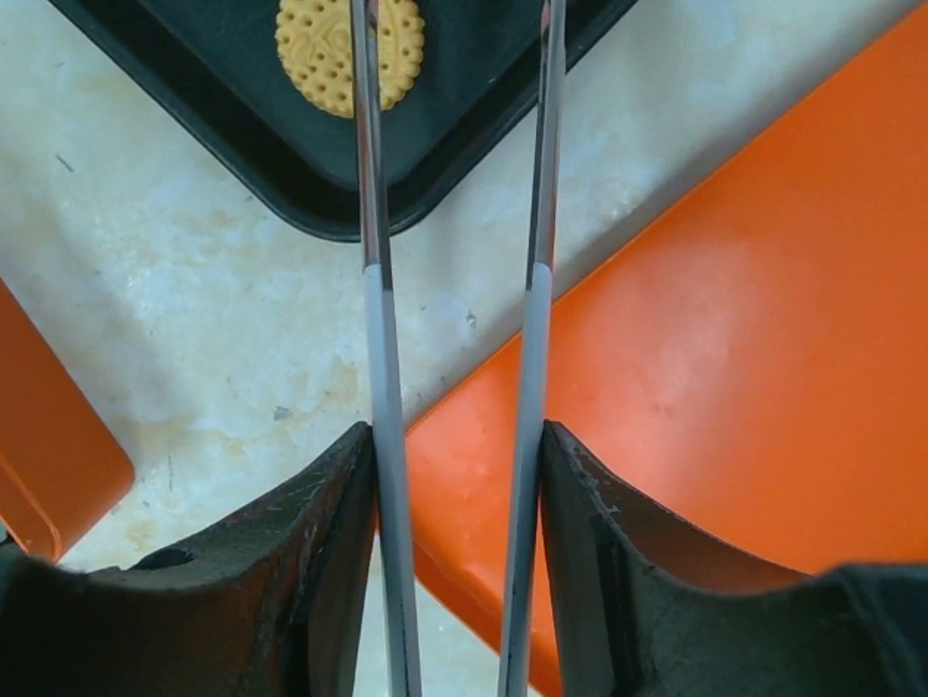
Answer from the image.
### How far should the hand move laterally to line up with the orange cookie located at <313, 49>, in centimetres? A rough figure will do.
left: 5 centimetres

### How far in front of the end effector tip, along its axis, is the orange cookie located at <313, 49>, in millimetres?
approx. 127 millimetres

